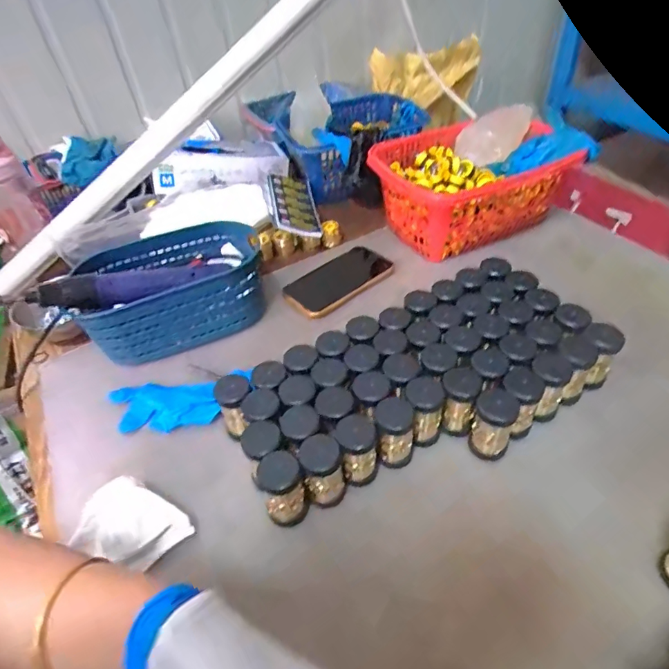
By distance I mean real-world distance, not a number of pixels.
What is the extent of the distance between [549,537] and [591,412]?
145mm

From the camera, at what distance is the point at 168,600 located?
23.8 centimetres

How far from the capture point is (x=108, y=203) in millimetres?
592

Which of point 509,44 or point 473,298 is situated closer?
point 473,298

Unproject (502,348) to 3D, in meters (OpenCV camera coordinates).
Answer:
(0.161, 0.014, 0.435)

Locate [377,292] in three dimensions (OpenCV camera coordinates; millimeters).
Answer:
(57, -56, 611)

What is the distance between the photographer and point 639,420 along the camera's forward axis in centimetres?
45.0

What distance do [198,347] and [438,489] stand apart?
0.320 meters

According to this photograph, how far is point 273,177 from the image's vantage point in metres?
0.720

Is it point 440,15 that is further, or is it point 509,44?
point 509,44

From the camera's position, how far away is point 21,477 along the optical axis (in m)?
0.744

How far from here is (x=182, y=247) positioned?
0.598 metres

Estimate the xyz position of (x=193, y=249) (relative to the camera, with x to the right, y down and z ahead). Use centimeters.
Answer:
(-18.9, -11.4, 61.0)

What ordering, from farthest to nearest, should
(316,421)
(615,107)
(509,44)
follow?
(615,107) > (509,44) > (316,421)

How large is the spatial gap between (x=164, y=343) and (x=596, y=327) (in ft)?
1.515

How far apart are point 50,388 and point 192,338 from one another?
0.579 ft

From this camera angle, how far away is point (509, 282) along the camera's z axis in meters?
0.504

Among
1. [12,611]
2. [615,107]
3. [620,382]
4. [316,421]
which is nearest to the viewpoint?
[12,611]

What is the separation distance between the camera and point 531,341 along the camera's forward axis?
1.442 ft

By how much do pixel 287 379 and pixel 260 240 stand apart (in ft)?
0.938

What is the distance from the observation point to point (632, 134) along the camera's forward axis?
1.362 metres

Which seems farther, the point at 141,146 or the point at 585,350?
the point at 141,146

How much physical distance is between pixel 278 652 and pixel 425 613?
0.160 metres
